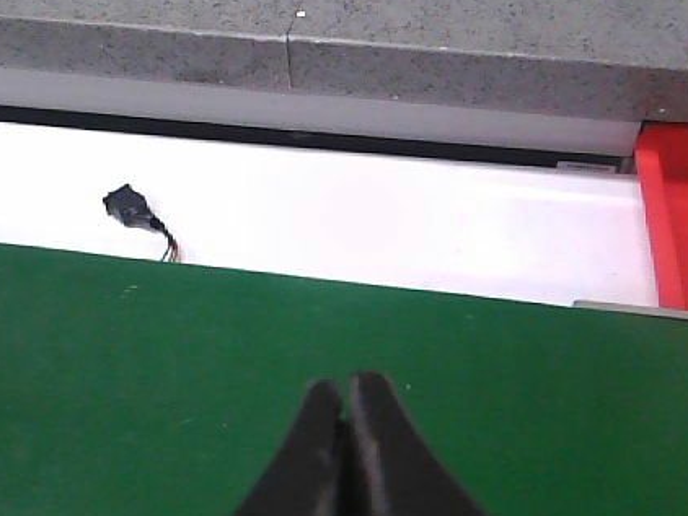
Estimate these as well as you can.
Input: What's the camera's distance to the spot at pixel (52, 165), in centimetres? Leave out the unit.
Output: 55.4
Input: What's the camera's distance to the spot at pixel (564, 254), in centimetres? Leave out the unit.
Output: 49.0
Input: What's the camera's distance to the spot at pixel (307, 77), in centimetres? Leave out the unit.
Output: 50.1
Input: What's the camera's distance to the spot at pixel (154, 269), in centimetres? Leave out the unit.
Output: 39.5
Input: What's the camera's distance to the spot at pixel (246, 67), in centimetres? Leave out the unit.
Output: 50.3
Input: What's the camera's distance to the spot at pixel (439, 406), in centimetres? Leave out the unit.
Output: 34.4
